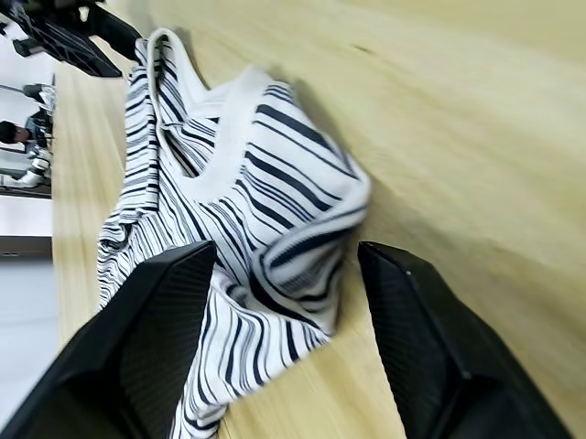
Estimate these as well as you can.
Depth estimate for the surface at (240, 126), please. Measure in centimetres.
=> 13.1 cm.
depth of the surface at (277, 282)
Measure in centimetres.
=> 9.6 cm.
How far is the surface at (161, 59) from me, looking through this camera, in centimetres?
=> 21.3 cm.
What's the distance to the surface at (183, 143) from the camera position, in centimetres?
=> 18.9 cm.
Find the depth of the surface at (301, 285). Measure in centimetres.
=> 9.7 cm.
The surface at (80, 48) and the surface at (517, 202): which is further from the camera?
=> The surface at (80, 48).
Measure the straight-line distance from the surface at (161, 59) to the surface at (80, 48). Measure in centimetres.
=> 8.2 cm.
